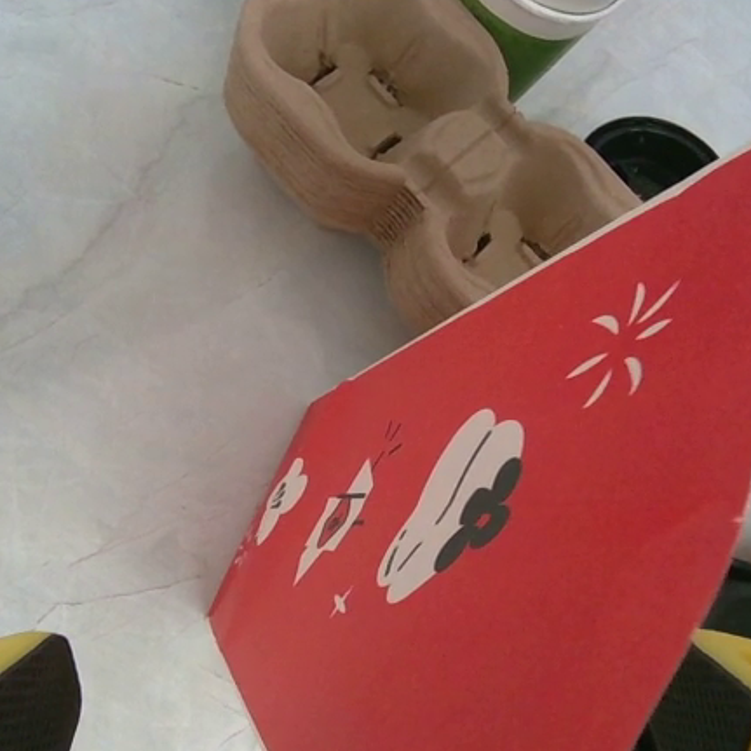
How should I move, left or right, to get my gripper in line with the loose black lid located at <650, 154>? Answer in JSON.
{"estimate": "right"}
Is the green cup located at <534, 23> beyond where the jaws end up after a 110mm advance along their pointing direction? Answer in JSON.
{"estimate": true}
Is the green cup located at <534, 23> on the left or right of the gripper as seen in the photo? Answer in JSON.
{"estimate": "right"}
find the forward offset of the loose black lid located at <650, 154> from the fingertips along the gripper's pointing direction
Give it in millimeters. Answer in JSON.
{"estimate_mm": 324}
